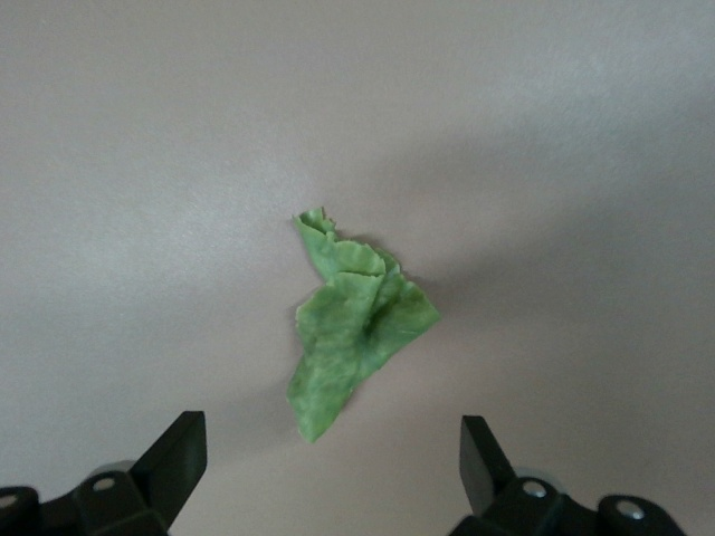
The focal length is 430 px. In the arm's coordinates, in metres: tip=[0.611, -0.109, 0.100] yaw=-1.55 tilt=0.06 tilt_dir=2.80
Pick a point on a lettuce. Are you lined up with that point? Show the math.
Lettuce: at (354, 323)
Going straight down, the gripper lands at: (345, 362)
Gap right in the image ~ 0.005 m
Gap up in the image ~ 0.022 m
Image right, in the arm's axes = (cos(yaw), sin(yaw)) = (cos(-1.55), sin(-1.55)) = (0.021, -1.000)
Image up, in the arm's axes = (-sin(yaw), cos(yaw)) = (1.000, 0.021)
Move = gap right * image right + gap up * image up = 0.005 * (0.021, -1.000) + 0.022 * (1.000, 0.021) = (0.022, -0.005) m
Target = tip + move = (0.611, -0.109) + (0.022, -0.005) = (0.633, -0.114) m
Length of the move = sqrt(0.022**2 + (-0.005)**2) = 0.023 m
Lined up (within 0.02 m)? 0.023 >= 0.02, so no
